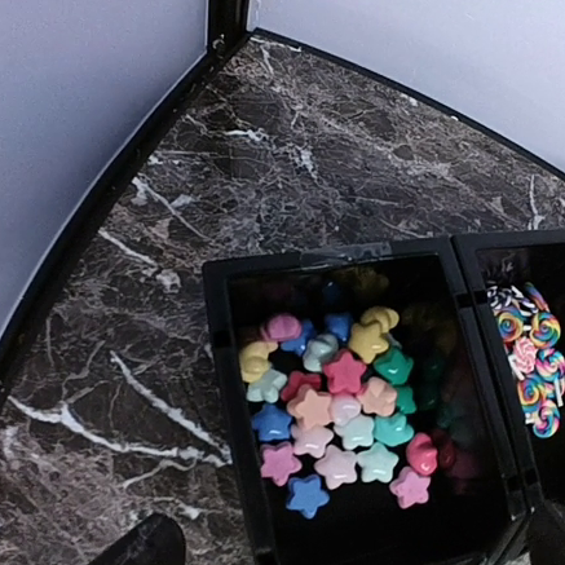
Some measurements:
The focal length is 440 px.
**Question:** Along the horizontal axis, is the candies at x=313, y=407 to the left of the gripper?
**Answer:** Yes

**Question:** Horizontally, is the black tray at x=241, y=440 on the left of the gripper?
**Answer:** Yes

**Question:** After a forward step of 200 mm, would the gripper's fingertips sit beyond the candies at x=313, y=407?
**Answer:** Yes

